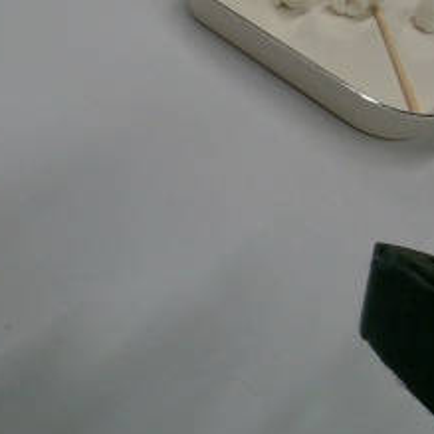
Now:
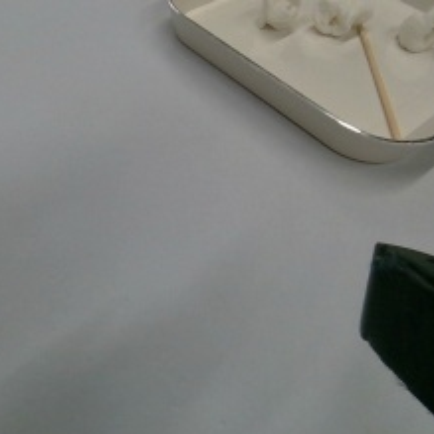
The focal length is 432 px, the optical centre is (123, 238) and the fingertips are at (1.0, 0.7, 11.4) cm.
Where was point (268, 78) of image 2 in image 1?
[287, 51]
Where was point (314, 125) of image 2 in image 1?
[332, 101]
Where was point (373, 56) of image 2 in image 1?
[389, 35]
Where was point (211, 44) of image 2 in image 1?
[228, 18]
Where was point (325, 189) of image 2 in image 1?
[346, 164]
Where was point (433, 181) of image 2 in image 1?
out of view
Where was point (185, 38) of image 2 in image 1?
[201, 15]
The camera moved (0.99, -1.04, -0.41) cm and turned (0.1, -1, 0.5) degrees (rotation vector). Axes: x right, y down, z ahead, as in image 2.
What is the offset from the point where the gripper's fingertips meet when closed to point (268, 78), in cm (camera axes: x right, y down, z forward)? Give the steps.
Match in image 1: (287, 51)
Lens distortion: small
Without the rotation = (287, 51) rotated by (-0.1, 1, -0.5) degrees = (294, 49)
Shift in y = 49 − 78 = -29 px
Pixels from centre = 49 − 238 = -189 px
Depth = (focal length × move down − pixels from centre × move ahead) / shift = (432 × (-1.04) − (-189) × (-0.41)) / (-29) = (-449.28 − 77.49) / (-29) = -526.77 / (-29) = 18.2 cm
Right of the camera = (x − centre x) × depth / focal length = (268 − 123) × 18.2 / 432 = 6.1 cm
Down from the camera = (y − centre y) × depth / focal length = (78 − 238) × 18.2 / 432 = -6.7 cm
From the fingertips = (right, down, depth) − fingertips = (6.1, -6.7, 18.2) − (1.0, 0.7, 11.4) = (5.1, -7.4, 6.8) cm
Is that point where the fingertips would close? no
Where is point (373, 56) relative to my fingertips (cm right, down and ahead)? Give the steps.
Match in image 1: (389, 35)
Lens distortion: small
Without the rotation = (389, 35) rotated by (-0.1, 1, -0.5) degrees = (397, 31)
Shift in y = 31 − 56 = -25 px
Pixels from centre = 31 − 238 = -207 px
Depth = (focal length × move down − pixels from centre × move ahead) / shift = (432 × (-1.04) − (-207) × (-0.41)) / (-25) = (-449.28 − 84.87) / (-25) = -534.15 / (-25) = 21.4 cm
Right of the camera = (x − centre x) × depth / focal length = (373 − 123) × 21.4 / 432 = 12.4 cm
Down from the camera = (y − centre y) × depth / focal length = (56 − 238) × 21.4 / 432 = -9.0 cm
From the fingertips = (right, down, depth) − fingertips = (12.4, -9.0, 21.4) − (1.0, 0.7, 11.4) = (11.4, -9.7, 10.0) cm
Is that point where the fingertips would close? no
